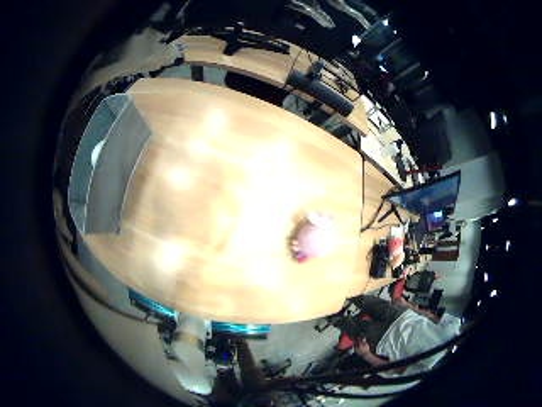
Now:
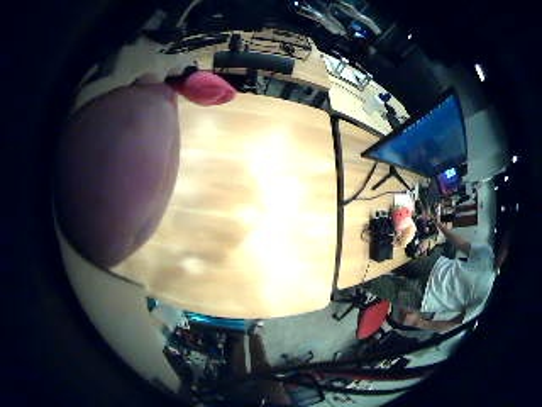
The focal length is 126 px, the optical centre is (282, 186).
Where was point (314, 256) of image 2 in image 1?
[340, 270]
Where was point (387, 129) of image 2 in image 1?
[395, 173]
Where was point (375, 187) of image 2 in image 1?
[381, 219]
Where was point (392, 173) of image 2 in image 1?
[392, 210]
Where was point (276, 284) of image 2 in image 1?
[313, 291]
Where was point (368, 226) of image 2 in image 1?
[371, 250]
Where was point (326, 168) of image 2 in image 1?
[356, 203]
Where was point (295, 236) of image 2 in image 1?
[332, 254]
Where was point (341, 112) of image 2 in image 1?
[366, 154]
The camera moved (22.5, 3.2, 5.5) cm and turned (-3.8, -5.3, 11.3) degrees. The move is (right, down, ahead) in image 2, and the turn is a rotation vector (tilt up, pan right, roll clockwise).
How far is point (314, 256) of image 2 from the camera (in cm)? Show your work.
Match in image 1: (340, 270)
Lens distortion: too large to triangulate
Depth ≈ 34.7 cm
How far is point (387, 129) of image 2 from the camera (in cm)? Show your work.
Match in image 1: (395, 173)
Lens distortion: too large to triangulate
Depth ≈ 65.6 cm
